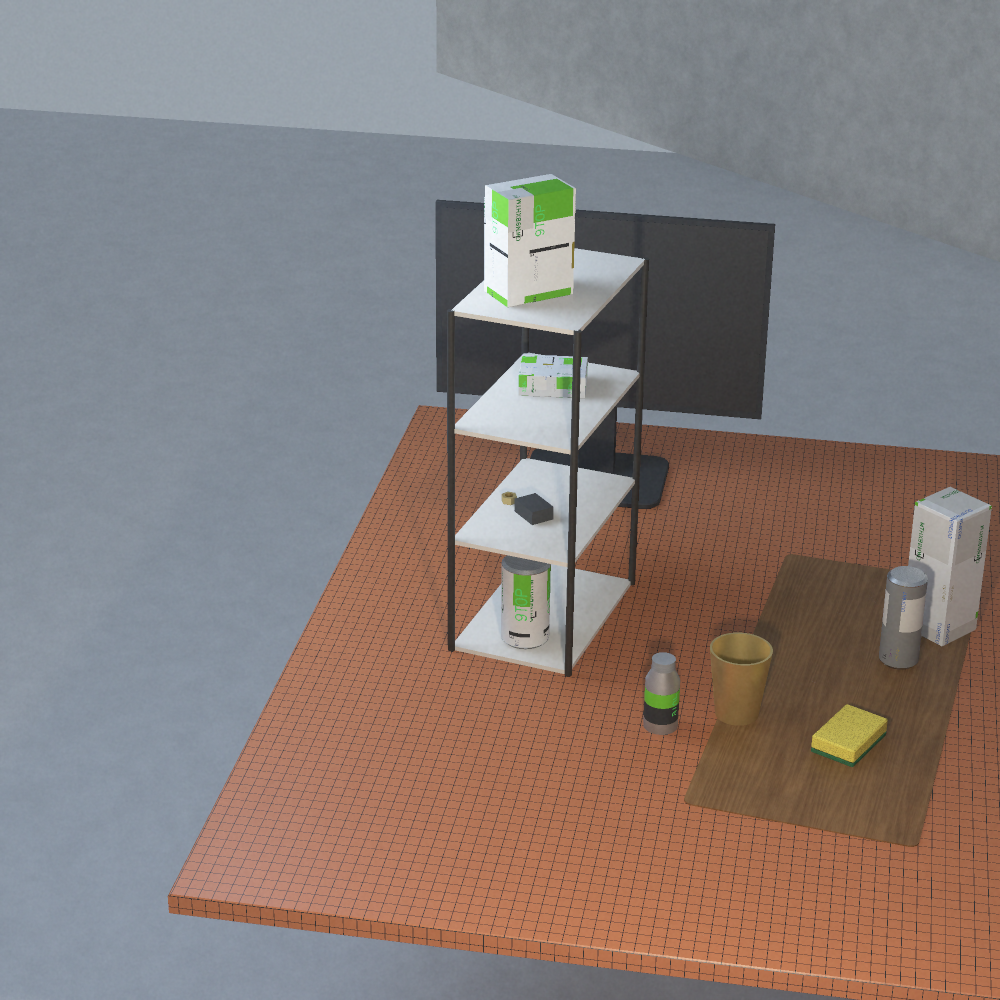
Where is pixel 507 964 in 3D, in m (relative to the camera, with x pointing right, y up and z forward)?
(0.012, -0.767, 3.585)

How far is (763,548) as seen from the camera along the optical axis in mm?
3208

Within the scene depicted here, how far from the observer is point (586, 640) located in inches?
116.50

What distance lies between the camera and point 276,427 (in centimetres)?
538.9

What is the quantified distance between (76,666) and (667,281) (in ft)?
5.712

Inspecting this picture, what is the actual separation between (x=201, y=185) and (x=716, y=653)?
452.6 cm

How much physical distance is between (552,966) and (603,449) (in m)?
0.876

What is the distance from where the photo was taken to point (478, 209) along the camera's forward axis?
3.226 m

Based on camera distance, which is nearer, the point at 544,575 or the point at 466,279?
the point at 544,575

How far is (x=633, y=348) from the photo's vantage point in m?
3.282

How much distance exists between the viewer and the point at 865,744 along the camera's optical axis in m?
2.715

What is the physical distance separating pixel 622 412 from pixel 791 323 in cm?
76.9

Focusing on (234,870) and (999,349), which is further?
(999,349)

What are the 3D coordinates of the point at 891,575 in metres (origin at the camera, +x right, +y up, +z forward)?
(0.517, -0.100, 2.863)

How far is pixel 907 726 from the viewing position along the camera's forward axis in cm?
278.6

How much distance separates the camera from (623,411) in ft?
18.012

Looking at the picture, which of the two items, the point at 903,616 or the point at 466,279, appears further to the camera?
the point at 466,279
